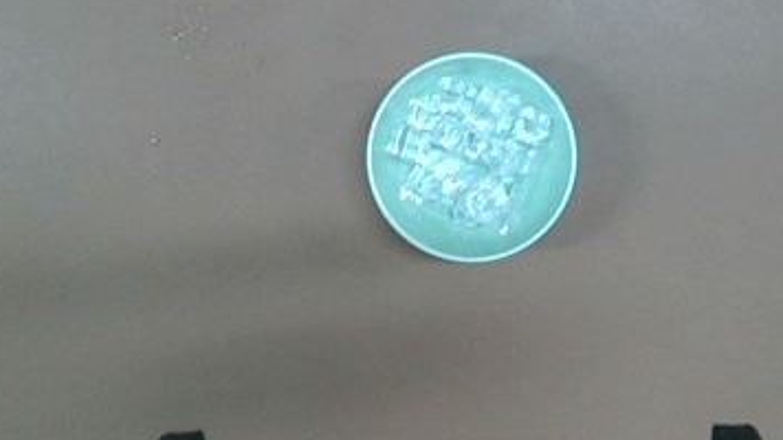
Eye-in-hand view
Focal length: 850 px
What's the actual width across the ice? 9.1 cm
